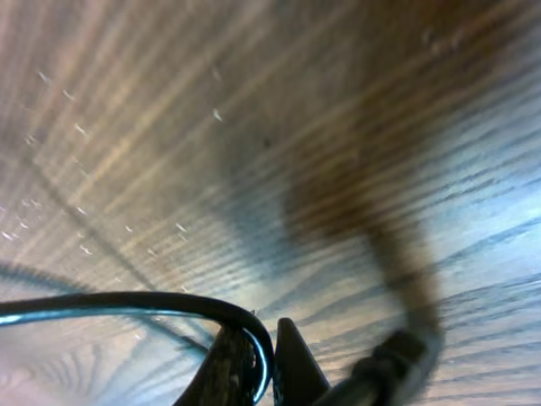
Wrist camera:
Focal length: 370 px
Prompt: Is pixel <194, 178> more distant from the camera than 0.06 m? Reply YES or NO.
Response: YES

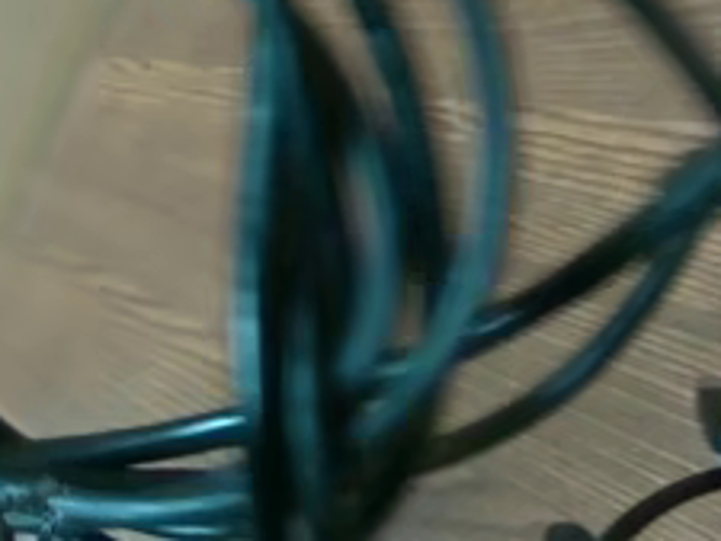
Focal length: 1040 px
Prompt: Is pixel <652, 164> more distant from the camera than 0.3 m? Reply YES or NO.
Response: YES

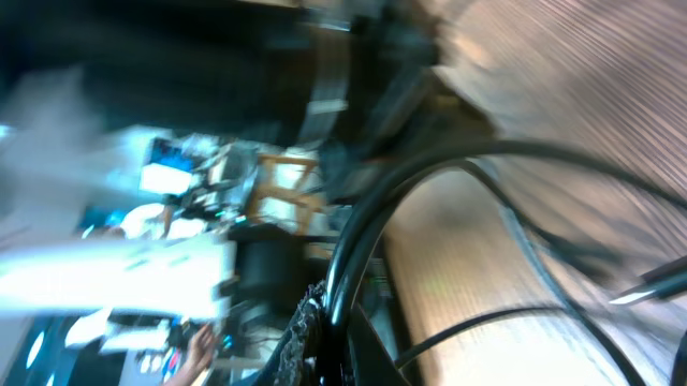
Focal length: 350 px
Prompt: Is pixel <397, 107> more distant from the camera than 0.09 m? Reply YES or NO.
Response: YES

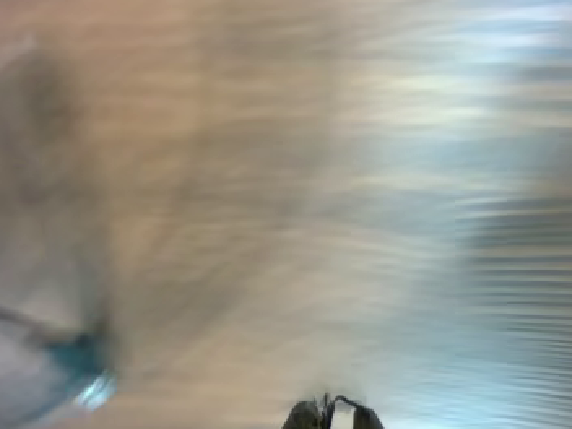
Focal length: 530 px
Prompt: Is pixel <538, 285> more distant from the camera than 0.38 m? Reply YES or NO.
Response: NO

